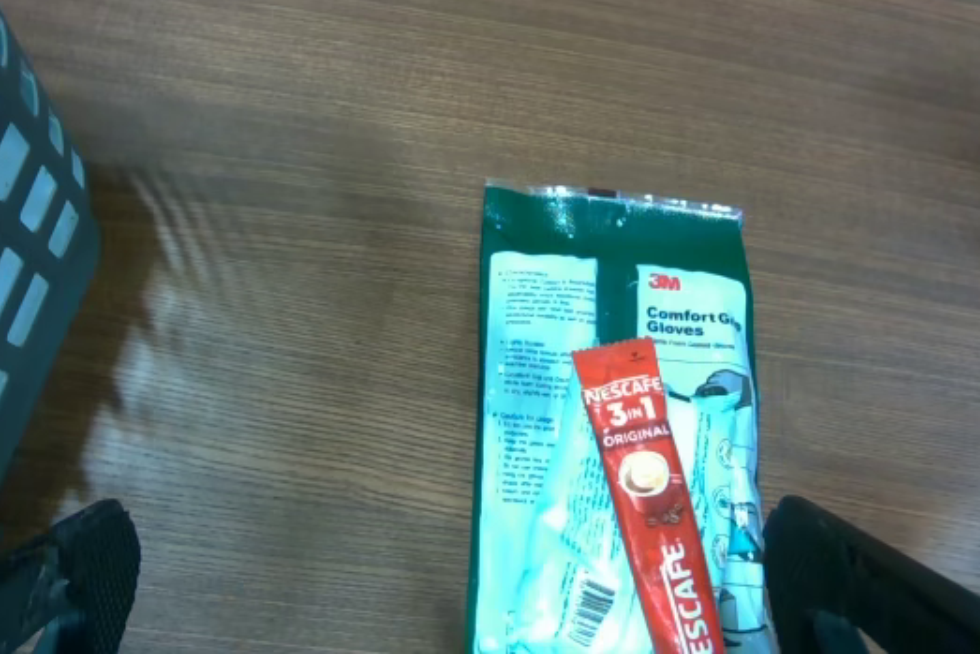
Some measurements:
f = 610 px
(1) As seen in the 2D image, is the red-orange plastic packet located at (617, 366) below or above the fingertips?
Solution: The red-orange plastic packet located at (617, 366) appears above the fingertips in the 2D image.
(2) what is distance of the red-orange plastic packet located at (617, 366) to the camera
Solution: Roughly 23.8 centimeters from the viewpoint.
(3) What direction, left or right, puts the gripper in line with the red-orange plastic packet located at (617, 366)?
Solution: Right, no doubt.
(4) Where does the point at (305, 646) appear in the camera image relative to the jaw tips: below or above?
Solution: The point at (305, 646) appears below the jaw tips in the camera image.
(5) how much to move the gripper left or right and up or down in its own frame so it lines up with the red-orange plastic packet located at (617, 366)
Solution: Move 6.4 centimeters right and 4.9 centimeters down.
